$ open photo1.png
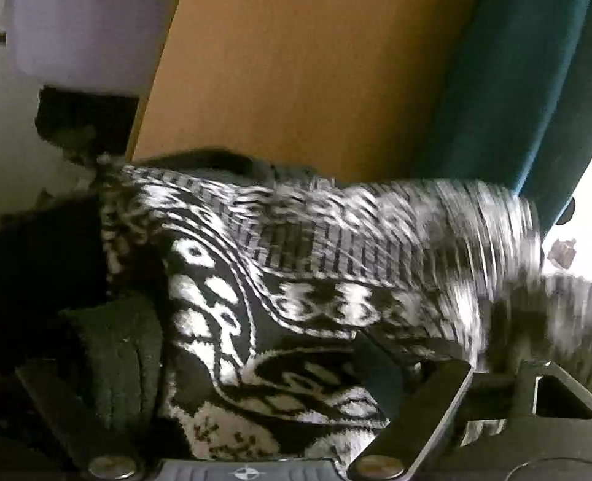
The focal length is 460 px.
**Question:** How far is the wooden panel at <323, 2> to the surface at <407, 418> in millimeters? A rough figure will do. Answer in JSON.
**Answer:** {"value_mm": 382}

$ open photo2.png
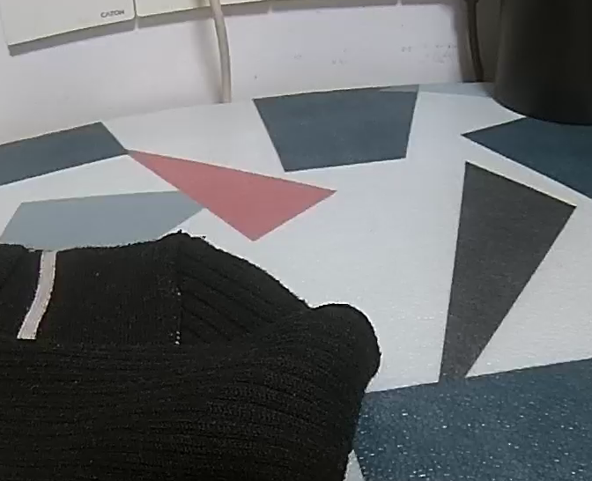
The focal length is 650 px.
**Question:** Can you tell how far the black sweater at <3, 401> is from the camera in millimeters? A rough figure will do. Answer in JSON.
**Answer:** {"value_mm": 143}

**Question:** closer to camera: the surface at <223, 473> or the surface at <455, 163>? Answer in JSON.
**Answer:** {"value": "surface at <223, 473>"}

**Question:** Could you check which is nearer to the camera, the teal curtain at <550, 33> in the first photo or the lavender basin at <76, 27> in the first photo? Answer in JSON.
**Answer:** {"value": "teal curtain"}

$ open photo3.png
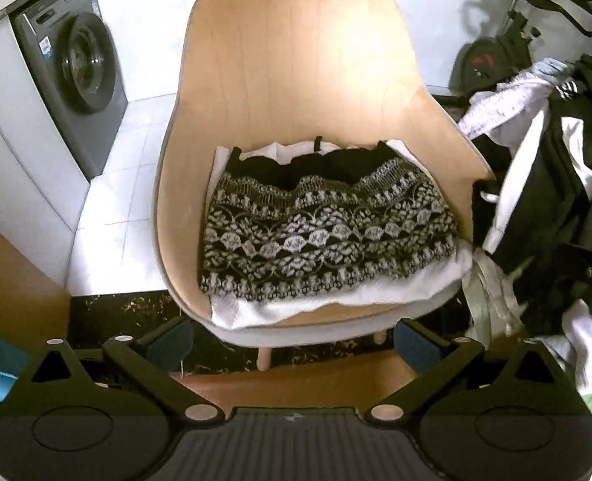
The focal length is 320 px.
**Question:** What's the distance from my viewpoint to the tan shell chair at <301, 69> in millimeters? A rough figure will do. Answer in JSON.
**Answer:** {"value_mm": 542}

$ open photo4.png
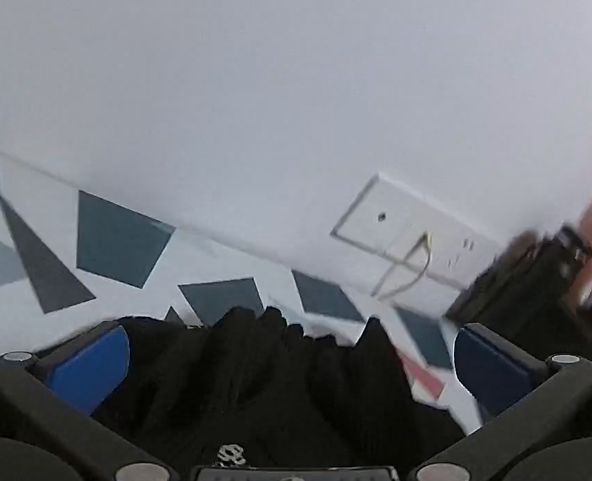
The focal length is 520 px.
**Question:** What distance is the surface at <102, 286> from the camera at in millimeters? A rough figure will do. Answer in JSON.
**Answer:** {"value_mm": 403}

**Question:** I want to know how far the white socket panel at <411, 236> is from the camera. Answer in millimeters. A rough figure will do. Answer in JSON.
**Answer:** {"value_mm": 679}

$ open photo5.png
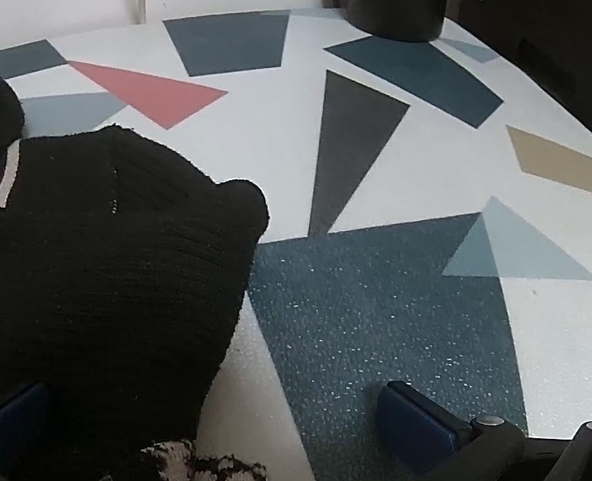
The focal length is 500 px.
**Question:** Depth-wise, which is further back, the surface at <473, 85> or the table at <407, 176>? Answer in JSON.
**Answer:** {"value": "surface at <473, 85>"}

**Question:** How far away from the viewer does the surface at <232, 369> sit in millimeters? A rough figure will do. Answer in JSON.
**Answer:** {"value_mm": 164}

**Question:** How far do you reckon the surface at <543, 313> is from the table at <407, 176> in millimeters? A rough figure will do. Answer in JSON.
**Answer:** {"value_mm": 96}

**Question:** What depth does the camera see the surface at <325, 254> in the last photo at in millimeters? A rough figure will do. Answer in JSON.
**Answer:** {"value_mm": 206}

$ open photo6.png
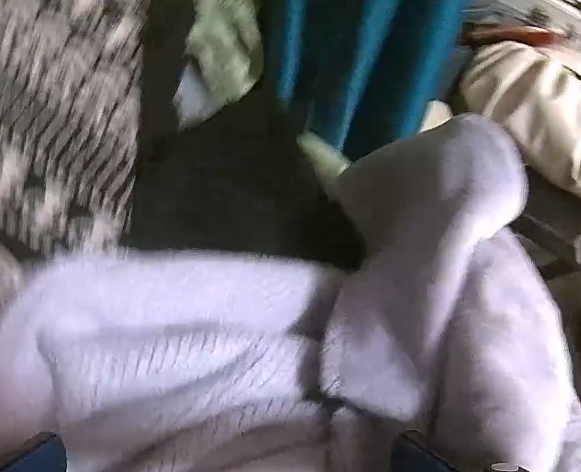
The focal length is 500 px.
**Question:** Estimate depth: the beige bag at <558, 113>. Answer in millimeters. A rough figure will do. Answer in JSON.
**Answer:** {"value_mm": 449}

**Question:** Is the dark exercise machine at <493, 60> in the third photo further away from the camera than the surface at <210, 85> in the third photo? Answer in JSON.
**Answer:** {"value": true}

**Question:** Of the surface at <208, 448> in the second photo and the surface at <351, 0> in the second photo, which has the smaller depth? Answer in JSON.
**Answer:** {"value": "surface at <208, 448> in the second photo"}

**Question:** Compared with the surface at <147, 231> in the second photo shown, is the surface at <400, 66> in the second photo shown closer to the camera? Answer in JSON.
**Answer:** {"value": false}

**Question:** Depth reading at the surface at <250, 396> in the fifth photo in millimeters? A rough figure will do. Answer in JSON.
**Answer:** {"value_mm": 157}

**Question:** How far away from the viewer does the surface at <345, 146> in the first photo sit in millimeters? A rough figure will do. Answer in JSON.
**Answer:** {"value_mm": 426}

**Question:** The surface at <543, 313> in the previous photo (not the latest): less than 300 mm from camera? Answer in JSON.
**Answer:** {"value": true}

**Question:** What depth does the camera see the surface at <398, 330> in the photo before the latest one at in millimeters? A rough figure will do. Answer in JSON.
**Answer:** {"value_mm": 181}

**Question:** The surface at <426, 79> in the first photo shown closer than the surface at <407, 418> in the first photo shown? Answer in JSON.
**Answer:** {"value": false}

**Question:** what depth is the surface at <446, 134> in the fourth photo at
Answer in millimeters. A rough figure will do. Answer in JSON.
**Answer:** {"value_mm": 595}

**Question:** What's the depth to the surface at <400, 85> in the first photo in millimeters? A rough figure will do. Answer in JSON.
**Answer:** {"value_mm": 400}

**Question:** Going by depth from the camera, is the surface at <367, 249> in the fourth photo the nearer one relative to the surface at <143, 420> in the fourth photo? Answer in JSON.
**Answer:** {"value": false}

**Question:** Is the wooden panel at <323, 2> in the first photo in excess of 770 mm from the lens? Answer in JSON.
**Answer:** {"value": false}

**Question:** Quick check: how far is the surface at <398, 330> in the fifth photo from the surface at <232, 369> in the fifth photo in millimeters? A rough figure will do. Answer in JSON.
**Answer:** {"value_mm": 62}

